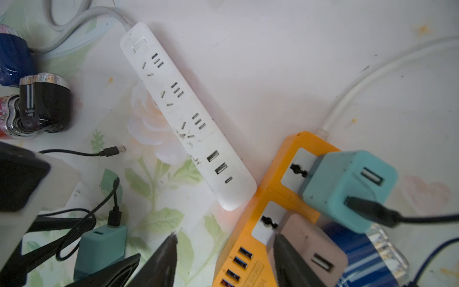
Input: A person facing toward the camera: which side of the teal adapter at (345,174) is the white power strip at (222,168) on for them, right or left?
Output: Right
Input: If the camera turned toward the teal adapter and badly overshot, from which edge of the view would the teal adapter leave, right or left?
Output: Left
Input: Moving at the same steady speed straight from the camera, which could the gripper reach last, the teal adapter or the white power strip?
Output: The white power strip
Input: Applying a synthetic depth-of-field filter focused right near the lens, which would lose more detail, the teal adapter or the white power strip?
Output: The white power strip
